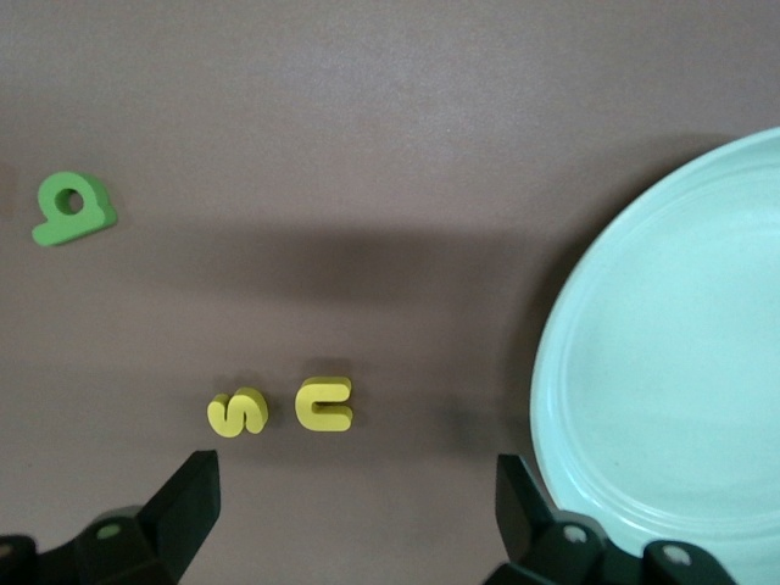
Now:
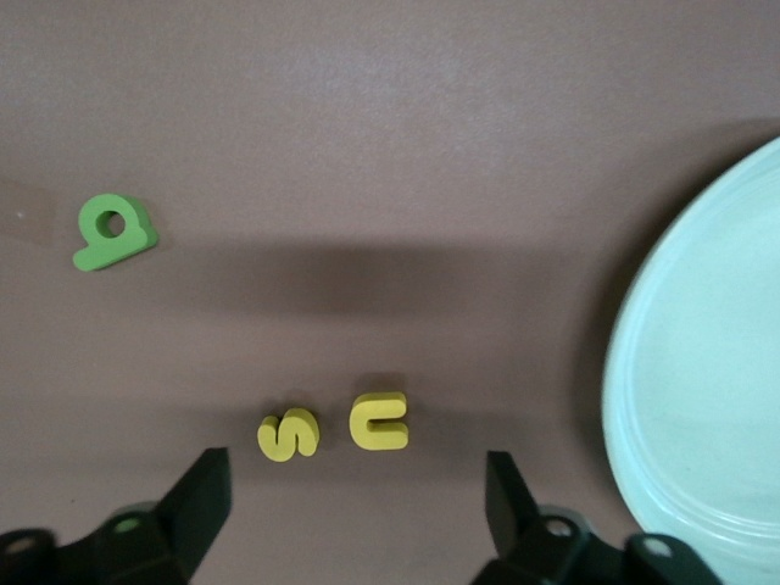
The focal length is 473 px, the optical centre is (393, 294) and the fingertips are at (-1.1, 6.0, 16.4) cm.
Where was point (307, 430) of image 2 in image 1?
[255, 409]
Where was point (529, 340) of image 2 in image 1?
[469, 332]
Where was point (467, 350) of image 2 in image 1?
[410, 339]
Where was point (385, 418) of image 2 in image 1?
[329, 401]
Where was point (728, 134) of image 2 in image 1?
[666, 147]
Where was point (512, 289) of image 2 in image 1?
[456, 283]
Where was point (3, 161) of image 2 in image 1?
out of view
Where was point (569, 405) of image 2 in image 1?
[505, 396]
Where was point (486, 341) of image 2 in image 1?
[429, 331]
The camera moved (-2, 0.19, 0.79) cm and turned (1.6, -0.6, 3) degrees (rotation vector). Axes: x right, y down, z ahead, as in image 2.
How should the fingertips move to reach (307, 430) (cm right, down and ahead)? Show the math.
Same point in image 1: (255, 409)
Lens distortion: small
With the camera's turn undone = (255, 409) rotated by (-1.6, 0.6, -3) degrees = (266, 430)
Shift in x = 266 - 307 = -41 px
Pixels from centre = 266 - 393 = -127 px
Depth = (focal length * move right - pixels from centre * move ahead) / shift = (473 * (-2) - (-127) * 0.79) / (-41) = (-946 - (-100.33)) / (-41) = -845.67 / (-41) = 20.6 cm
Right of the camera = (x - centre x) * depth / focal length = (307 - 393) * 20.6 / 473 = -3.7 cm
Down from the camera = (y - centre y) * depth / focal length = (430 - 294) * 20.6 / 473 = 5.9 cm
From the fingertips = (right, down, depth) - fingertips = (-3.7, 5.9, 20.6) - (-1.1, 6.0, 16.4) = (-2.6, -0.1, 4.2) cm
If I closed now, would that point be between the fingertips? no
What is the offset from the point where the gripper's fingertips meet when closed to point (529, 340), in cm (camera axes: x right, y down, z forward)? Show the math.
Same point in image 1: (469, 332)
Lens distortion: small
With the camera's turn undone = (469, 332) rotated by (-1.6, 0.6, -3) degrees = (477, 341)
Shift in x = 477 - 529 = -52 px
Pixels from centre = 477 - 393 = 84 px
Depth = (focal length * move right - pixels from centre * move ahead) / shift = (473 * (-2) - 84 * 0.79) / (-52) = (-946 - 66.36) / (-52) = -1012.36 / (-52) = 19.5 cm
Right of the camera = (x - centre x) * depth / focal length = (529 - 393) * 19.5 / 473 = 5.6 cm
Down from the camera = (y - centre y) * depth / focal length = (340 - 294) * 19.5 / 473 = 1.9 cm
From the fingertips = (right, down, depth) - fingertips = (5.6, 1.9, 19.5) - (-1.1, 6.0, 16.4) = (6.7, -4.1, 3.1) cm
If I closed now, would that point be between the fingertips? no
